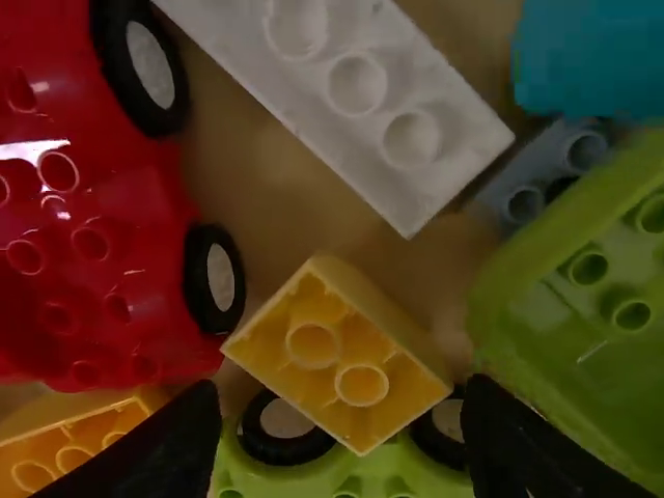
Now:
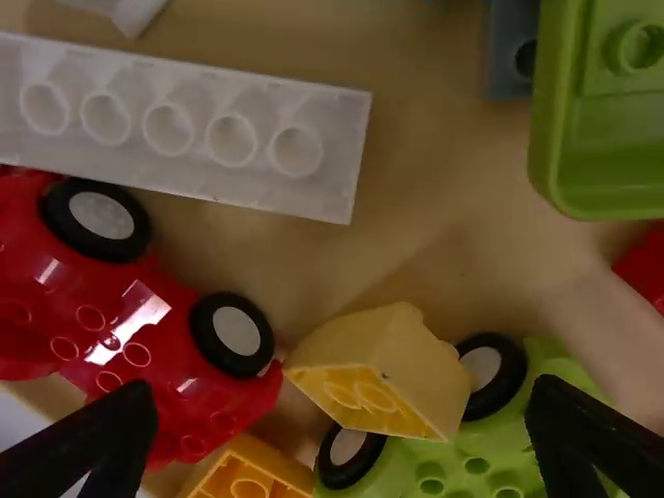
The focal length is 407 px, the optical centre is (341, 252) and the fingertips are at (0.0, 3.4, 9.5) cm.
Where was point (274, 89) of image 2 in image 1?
[430, 68]
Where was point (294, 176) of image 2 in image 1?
[388, 163]
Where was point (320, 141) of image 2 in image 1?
[435, 148]
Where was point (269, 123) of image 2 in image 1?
[400, 95]
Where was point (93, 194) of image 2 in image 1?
[149, 33]
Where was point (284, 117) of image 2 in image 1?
[417, 99]
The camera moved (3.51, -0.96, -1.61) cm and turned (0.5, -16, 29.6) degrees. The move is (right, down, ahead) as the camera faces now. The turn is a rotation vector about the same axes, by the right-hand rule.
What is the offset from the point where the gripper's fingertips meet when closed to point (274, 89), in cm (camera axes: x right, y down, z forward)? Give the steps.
Same point in image 1: (430, 68)
Lens distortion: small
Corrected for the turn = (430, 68) rotated by (-0.5, 16, -29.6) degrees = (440, 9)
Disparity in x = 440 - 274 = 166 px
Pixels from centre = 440 - 341 = 99 px
Depth = (focal length * move right - pixels from centre * move ahead) / disparity = (407 * 3.51 - 99 * (-1.61)) / 166 = (1428.57 - (-159.39)) / 166 = 1587.96 / 166 = 9.6 cm
Right of the camera = (x - centre x) * depth / focal length = (274 - 341) * 9.6 / 407 = -1.6 cm
Down from the camera = (y - centre y) * depth / focal length = (89 - 252) * 9.6 / 407 = -3.8 cm
From the fingertips = (right, down, depth) - fingertips = (-1.6, -3.8, 9.6) - (0.0, 3.4, 9.5) = (-1.6, -7.2, 0.1) cm
Would closing now pinch that exact spot? no
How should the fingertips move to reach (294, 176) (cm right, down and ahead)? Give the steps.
Same point in image 1: (388, 163)
Lens distortion: small
Corrected for the turn = (388, 163) rotated by (-0.5, 16, -29.6) degrees = (451, 120)
Disparity in x = 451 - 294 = 157 px
Pixels from centre = 451 - 341 = 110 px
Depth = (focal length * move right - pixels from centre * move ahead) / disparity = (407 * 3.51 - 110 * (-1.61)) / 157 = (1428.57 - (-177.1)) / 157 = 1605.67 / 157 = 10.2 cm
Right of the camera = (x - centre x) * depth / focal length = (294 - 341) * 10.2 / 407 = -1.2 cm
Down from the camera = (y - centre y) * depth / focal length = (176 - 252) * 10.2 / 407 = -1.9 cm
From the fingertips = (right, down, depth) - fingertips = (-1.2, -1.9, 10.2) - (0.0, 3.4, 9.5) = (-1.2, -5.3, 0.7) cm
Would closing now pinch that exact spot? no
